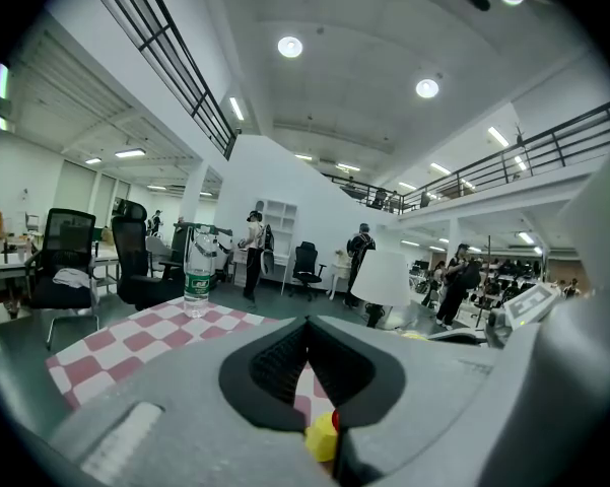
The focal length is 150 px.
1. Report the depth value at the spot at pixel (x=295, y=256). (in feet) Digits only.
11.2
2. Tell me how far into the scene the spot at pixel (x=229, y=276) sits, measured from the camera. (in feet) Digits only.
9.6
3. how much further is the spot at pixel (x=379, y=107) than the spot at pixel (x=204, y=167) from the cam
(in feet) Digits only.
3.6
4. Pick the nearer of the spot at pixel (x=397, y=147) and the spot at pixel (x=313, y=310).
spot at pixel (x=313, y=310)
5. For this image, is the spot at pixel (x=275, y=308) less than 4 feet away from the camera? True or false?
false
6. Any idea how far the spot at pixel (x=275, y=308) is from the spot at pixel (x=313, y=310) (feet)? Digits only.
2.1
